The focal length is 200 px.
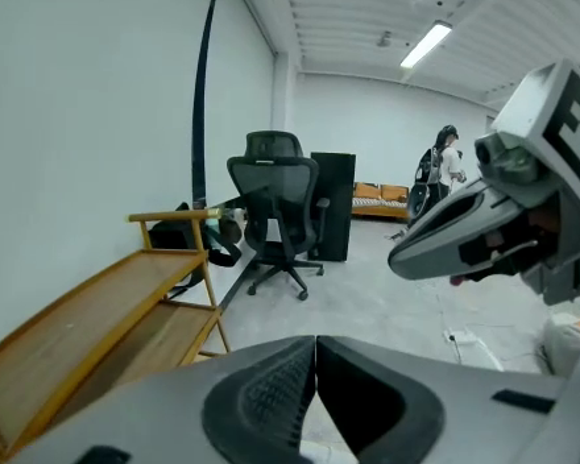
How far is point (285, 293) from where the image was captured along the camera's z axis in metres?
1.53

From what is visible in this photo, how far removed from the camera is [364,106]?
10.437 ft

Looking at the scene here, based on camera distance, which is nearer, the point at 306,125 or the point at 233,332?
the point at 233,332

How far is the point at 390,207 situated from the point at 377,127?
5.118 ft

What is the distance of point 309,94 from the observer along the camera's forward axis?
3244mm

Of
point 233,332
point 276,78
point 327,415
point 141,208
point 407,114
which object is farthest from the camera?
point 407,114

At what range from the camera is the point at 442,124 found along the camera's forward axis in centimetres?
300.0

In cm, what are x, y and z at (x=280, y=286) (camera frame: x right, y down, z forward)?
(-8.5, 45.3, 160.8)

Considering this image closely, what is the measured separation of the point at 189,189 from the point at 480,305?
2.44 meters

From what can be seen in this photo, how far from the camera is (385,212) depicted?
331.9 centimetres

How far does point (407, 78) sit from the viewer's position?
2715mm

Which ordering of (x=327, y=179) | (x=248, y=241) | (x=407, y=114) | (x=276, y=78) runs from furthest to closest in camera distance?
(x=407, y=114), (x=276, y=78), (x=327, y=179), (x=248, y=241)

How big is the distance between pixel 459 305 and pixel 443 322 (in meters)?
0.32

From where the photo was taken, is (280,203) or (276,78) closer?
(280,203)

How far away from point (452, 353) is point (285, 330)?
1.05 metres

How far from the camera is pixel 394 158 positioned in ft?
11.13

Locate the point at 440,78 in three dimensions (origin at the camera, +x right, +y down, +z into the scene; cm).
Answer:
(277.8, -296.6, 257.4)

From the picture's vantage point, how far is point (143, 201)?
2.900 ft

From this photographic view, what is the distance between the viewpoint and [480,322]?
1.01m

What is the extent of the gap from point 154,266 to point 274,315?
0.92 meters

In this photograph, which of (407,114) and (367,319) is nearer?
(367,319)

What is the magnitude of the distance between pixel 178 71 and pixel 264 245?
47.95 inches

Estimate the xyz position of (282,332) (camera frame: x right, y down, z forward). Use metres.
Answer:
(-0.052, 0.622, 1.145)
